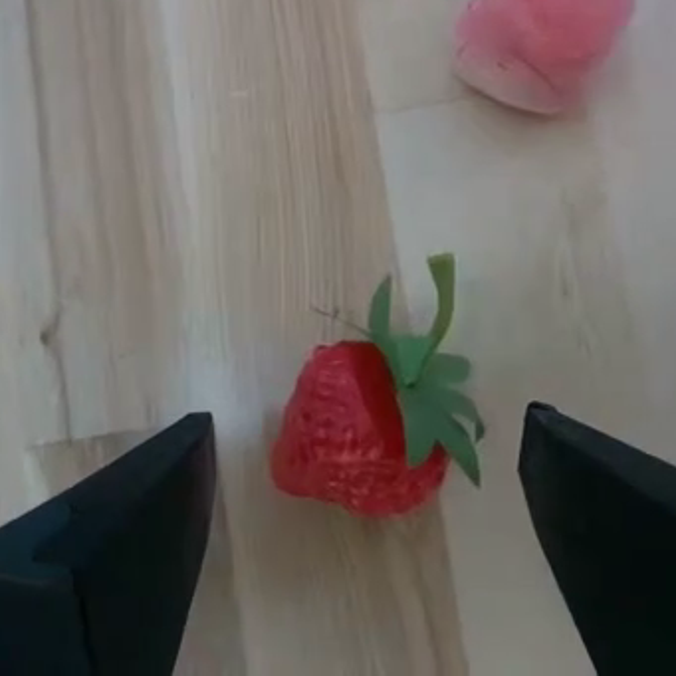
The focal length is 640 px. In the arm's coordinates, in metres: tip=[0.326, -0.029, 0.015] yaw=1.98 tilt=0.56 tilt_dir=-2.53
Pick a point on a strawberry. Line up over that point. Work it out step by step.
Strawberry: at (369, 423)
Where the gripper would land: (362, 438)
Offset right in the image ≈ 0.001 m
Offset up in the image ≈ 0.003 m
Image right, in the arm's axes = (cos(yaw), sin(yaw)) = (cos(1.98), sin(1.98)) = (-0.398, 0.917)
Image up, in the arm's axes = (-sin(yaw), cos(yaw)) = (-0.917, -0.398)
Move = offset right × image right + offset up × image up = 0.001 × (-0.398, 0.917) + 0.003 × (-0.917, -0.398) = (-0.003, 0.000) m
New position = tip + move = (0.326, -0.029) + (-0.003, 0.000) = (0.323, -0.029) m
Distance to move = √((-0.003)² + 0.000²) = 0.003 m
Lined up before moving (within 0.02 m)? 0.003 < 0.02, so yes
